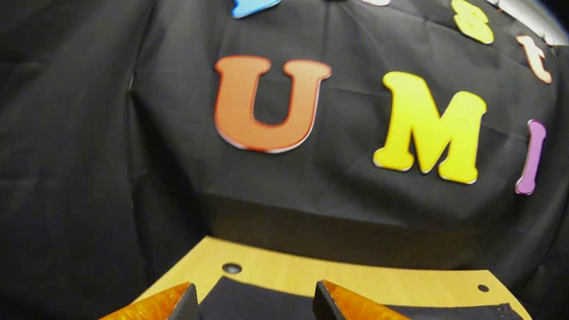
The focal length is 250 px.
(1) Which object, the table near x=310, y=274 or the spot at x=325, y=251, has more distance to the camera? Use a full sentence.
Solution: When the table near x=310, y=274 and the spot at x=325, y=251 are compared by camera distance, the farther is the spot at x=325, y=251.
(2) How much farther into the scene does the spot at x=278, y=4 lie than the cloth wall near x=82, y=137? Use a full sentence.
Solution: Seen from the camera, the spot at x=278, y=4 lies further off than the cloth wall near x=82, y=137 by about 15.8 centimetres.
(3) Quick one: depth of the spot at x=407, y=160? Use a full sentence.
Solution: The z-distance from the camera to the spot at x=407, y=160 is 60.7 centimetres.
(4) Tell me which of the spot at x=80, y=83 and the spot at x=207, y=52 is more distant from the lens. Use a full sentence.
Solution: Checking the spot at x=80, y=83 against the spot at x=207, y=52, the farther from the camera turns out to be the spot at x=207, y=52.
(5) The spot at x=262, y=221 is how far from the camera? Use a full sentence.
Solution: From the lens, the spot at x=262, y=221 is about 66.0 centimetres away.
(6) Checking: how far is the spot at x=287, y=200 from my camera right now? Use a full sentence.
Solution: From where the picture was taken, the spot at x=287, y=200 is about 63.8 centimetres away.
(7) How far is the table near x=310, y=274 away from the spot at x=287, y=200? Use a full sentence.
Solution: The table near x=310, y=274 and the spot at x=287, y=200 sit about 22.9 centimetres from each other.
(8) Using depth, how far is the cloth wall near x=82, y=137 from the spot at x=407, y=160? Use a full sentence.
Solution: A straight line from the cloth wall near x=82, y=137 to the spot at x=407, y=160 would be 87.9 centimetres long.
